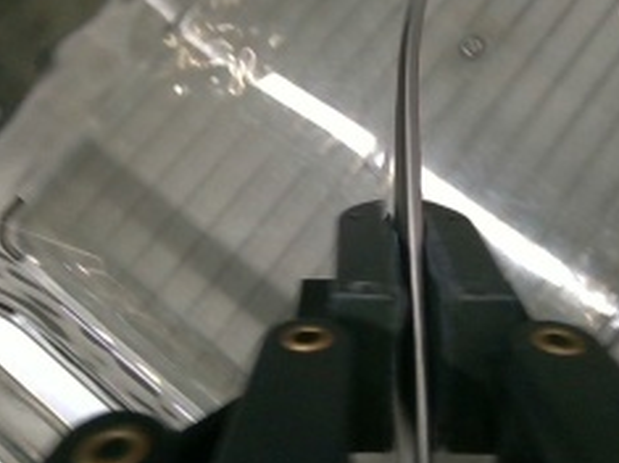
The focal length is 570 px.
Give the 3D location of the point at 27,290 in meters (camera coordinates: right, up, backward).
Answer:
(-0.076, -0.016, -0.159)

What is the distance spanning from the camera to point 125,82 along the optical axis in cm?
17.1

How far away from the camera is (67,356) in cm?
15.6

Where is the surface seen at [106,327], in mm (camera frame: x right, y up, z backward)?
(-54, -26, -159)

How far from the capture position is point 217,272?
6.25 inches

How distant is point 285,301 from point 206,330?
0.074ft

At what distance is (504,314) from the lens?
7.5 cm

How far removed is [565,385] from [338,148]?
4.36 inches

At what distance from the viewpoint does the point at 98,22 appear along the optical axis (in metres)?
0.152

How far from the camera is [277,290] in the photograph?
156 millimetres

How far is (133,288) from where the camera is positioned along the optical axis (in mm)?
160

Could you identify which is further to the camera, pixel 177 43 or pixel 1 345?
pixel 177 43

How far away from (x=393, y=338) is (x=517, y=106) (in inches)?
4.30

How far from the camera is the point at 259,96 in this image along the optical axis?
0.167 m

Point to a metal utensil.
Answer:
(412,51)

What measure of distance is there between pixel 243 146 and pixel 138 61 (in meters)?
0.042

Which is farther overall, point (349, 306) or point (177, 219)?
point (177, 219)

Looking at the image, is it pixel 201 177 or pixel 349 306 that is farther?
pixel 201 177
